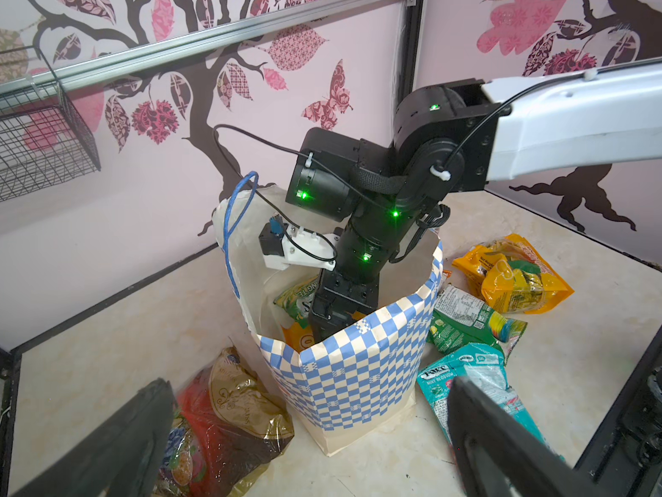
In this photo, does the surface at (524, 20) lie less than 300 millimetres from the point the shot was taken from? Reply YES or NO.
NO
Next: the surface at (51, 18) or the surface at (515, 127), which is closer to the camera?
the surface at (515, 127)
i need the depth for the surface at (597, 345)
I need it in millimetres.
approx. 524 millimetres
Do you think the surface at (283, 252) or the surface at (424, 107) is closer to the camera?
the surface at (424, 107)
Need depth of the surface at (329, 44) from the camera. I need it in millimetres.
approx. 703 millimetres
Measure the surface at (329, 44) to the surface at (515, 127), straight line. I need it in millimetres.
approx. 657 millimetres
